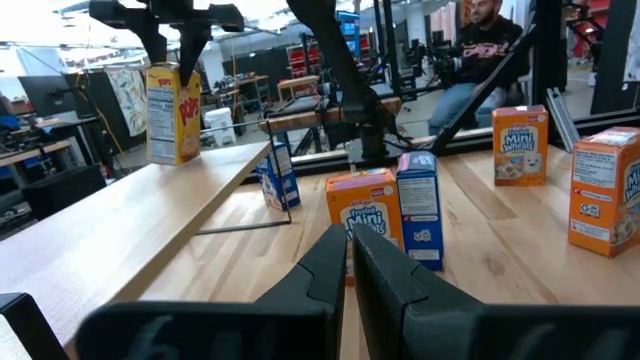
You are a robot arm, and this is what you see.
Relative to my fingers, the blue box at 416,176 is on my right.
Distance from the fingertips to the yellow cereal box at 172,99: 38.2 centimetres.
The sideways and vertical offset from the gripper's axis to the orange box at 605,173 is 27.0 centimetres right and 4.4 centimetres down.
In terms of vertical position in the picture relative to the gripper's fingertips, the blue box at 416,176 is further up.
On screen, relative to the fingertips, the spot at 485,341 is lower.
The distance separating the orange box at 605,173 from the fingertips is 34.2 centimetres.
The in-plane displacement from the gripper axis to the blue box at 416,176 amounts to 8.7 centimetres right and 5.3 centimetres down.
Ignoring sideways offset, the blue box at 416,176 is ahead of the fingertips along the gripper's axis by 22.2 centimetres.
